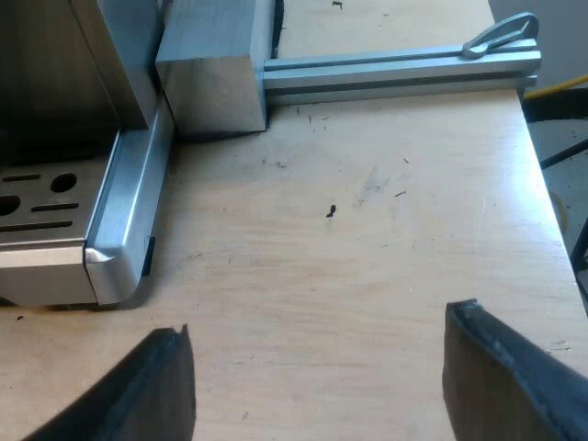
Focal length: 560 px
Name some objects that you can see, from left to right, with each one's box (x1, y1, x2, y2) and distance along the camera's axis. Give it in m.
stainless steel coffee machine: [0, 0, 175, 305]; 0.433 m
silver metal box: [156, 0, 275, 138]; 0.439 m
aluminum extrusion bar: [264, 39, 541, 105]; 0.493 m
gray metal handle: [462, 12, 538, 59]; 0.487 m

